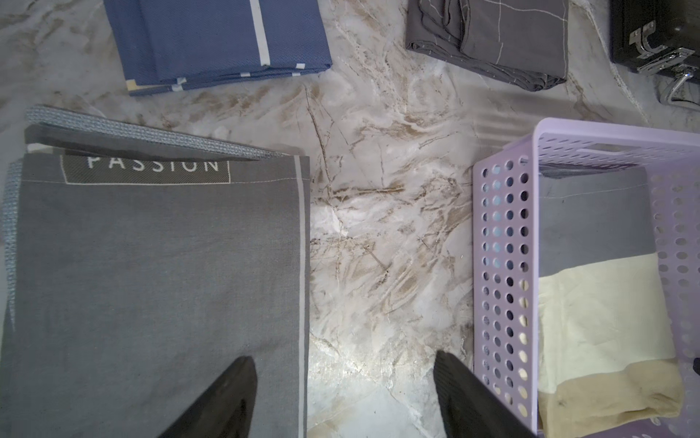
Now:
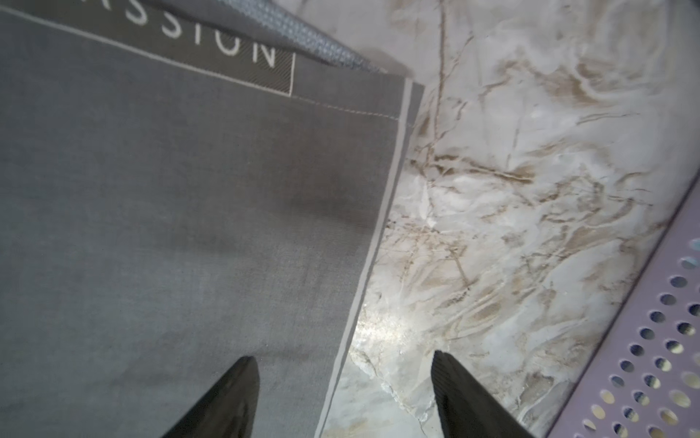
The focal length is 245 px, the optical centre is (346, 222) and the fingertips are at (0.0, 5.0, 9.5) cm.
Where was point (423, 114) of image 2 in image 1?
[317, 170]
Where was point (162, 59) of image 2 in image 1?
[154, 184]
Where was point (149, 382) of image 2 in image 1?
[168, 395]
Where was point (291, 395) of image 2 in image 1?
[272, 379]
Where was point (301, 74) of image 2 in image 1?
[233, 170]
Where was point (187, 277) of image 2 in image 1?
[185, 309]
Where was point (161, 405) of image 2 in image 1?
[179, 412]
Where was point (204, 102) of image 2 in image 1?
[181, 200]
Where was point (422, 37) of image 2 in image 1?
[303, 130]
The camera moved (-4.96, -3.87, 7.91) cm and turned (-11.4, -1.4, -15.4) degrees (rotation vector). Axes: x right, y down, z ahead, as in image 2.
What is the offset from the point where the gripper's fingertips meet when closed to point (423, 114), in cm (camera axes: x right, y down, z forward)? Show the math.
Match in image 1: (317, 170)
Lens distortion: small
Corrected for the turn = (317, 170) rotated by (11.4, 1.4, 15.4) degrees = (344, 111)
Parallax in x = 344 − 423 = -79 px
Pixels from centre = 344 − 346 = -2 px
Depth = (focal length × move right − pixels from centre × move ahead) / parallax = (245 × (-4.96) − (-2) × 7.91) / (-79) = (-1215.2 − (-15.82)) / (-79) = -1199.38 / (-79) = 15.2 cm
Right of the camera ≈ 4.7 cm
Down from the camera ≈ -6.3 cm
From the fingertips = (right, down, depth) − fingertips = (4.7, -6.3, 15.2) − (0.0, 5.0, 9.5) = (4.7, -11.3, 5.7) cm
If I closed now, would that point be between the fingertips? no
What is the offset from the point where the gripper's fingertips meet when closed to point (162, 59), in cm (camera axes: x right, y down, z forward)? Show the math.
Match in image 1: (154, 184)
Lens distortion: small, but non-square pixels can throw off triangulation
Depth by eye ≈ 10.7 cm
Right of the camera ≈ -8.1 cm
Down from the camera ≈ -6.7 cm
From the fingertips = (right, down, depth) − fingertips = (-8.1, -6.7, 10.7) − (0.0, 5.0, 9.5) = (-8.1, -11.7, 1.2) cm
If I closed now, would that point be between the fingertips? no
